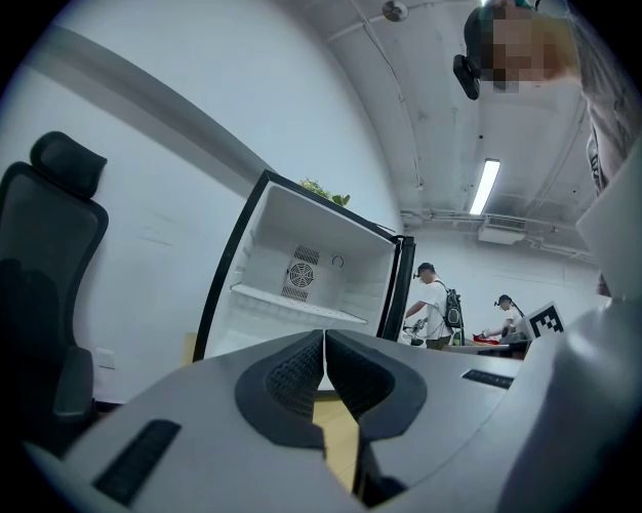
Q1. Pixel <265, 178> from pixel <393, 338>, distance (metres)? Use a full sentence.
A1. Measured in 3D, the distance from pixel <265, 178> to pixel <393, 338> is 0.470 metres.

Q2. Pixel <304, 170> from pixel <424, 259>, distance (metres)? Use a full sentence.
A2. Measured in 3D, the distance from pixel <304, 170> to pixel <424, 259> is 3.083 metres.

Q3. Pixel <407, 141> from pixel <261, 211>, distance (metres)? Use a full sentence.
A3. Measured in 3D, the distance from pixel <407, 141> to pixel <261, 211> is 2.166 metres.

Q4. Depth estimate for pixel <424, 259>, please. In metres, please. Use a full sentence.
A4. From the lens, pixel <424, 259> is about 2.874 metres away.

Q5. Where along the depth axis is pixel <347, 389>, counting from the camera (metres)? Use a full sentence.
A5. The distance between the lens and pixel <347, 389> is 0.079 metres.

